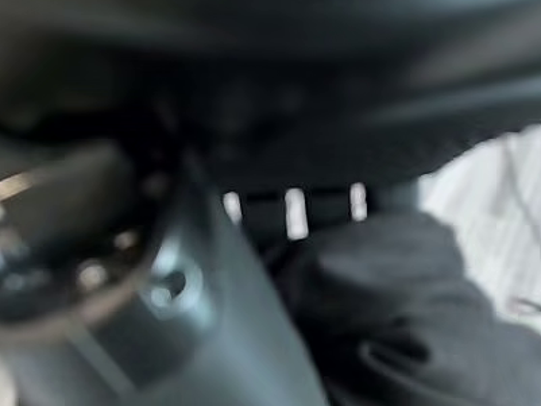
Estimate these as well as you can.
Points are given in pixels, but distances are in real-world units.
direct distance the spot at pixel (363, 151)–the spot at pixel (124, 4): 0.039 m.
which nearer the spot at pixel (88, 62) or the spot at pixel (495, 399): The spot at pixel (88, 62).
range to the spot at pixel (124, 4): 0.050 m.
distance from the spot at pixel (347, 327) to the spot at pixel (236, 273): 0.052 m.
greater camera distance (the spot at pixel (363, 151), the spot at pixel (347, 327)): The spot at pixel (347, 327).
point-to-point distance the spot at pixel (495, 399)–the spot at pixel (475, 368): 0.010 m.
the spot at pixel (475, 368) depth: 0.102 m.
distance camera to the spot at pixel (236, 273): 0.067 m.
